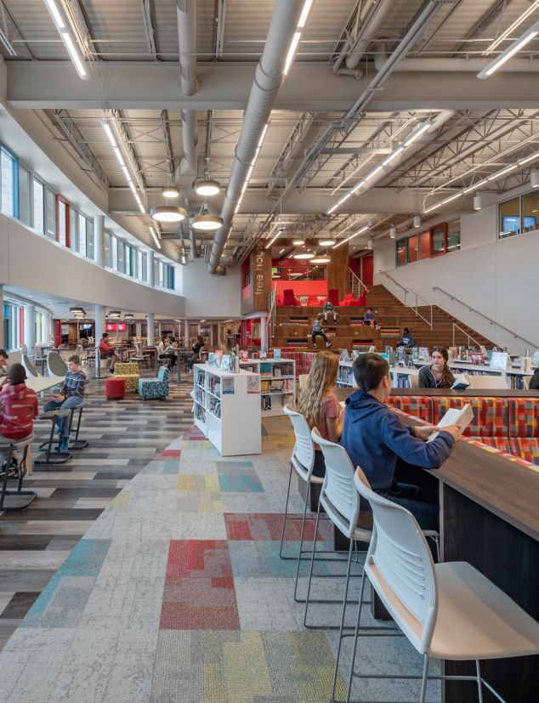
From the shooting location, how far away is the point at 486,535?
6.42ft

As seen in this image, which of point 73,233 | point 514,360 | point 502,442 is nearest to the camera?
point 502,442

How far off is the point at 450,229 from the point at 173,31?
13.2 metres

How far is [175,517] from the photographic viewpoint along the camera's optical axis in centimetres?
404

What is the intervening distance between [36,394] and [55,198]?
914 centimetres

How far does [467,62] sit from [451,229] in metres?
10.8

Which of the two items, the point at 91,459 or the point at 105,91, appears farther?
the point at 105,91

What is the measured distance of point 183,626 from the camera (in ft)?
8.25

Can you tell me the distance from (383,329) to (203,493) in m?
14.0

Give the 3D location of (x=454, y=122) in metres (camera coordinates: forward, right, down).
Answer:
(9.61, 3.78, -4.68)

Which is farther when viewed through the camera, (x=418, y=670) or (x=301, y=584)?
(x=301, y=584)

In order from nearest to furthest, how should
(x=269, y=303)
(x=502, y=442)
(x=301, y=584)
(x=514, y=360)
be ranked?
(x=301, y=584) → (x=502, y=442) → (x=514, y=360) → (x=269, y=303)

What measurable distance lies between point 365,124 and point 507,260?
6.59 meters

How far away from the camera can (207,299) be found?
2578 cm

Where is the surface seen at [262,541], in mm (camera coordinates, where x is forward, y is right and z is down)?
(3562, -55, 1438)

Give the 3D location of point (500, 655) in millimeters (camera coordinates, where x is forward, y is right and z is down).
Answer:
(1369, 673, 887)

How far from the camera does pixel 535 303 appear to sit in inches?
501

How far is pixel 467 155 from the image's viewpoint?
11727mm

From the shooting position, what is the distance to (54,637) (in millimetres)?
2408

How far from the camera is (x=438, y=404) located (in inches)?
163

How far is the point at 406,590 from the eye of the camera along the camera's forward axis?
1.52 meters

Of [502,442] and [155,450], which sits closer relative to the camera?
[502,442]

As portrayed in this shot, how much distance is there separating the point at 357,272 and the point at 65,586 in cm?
2642
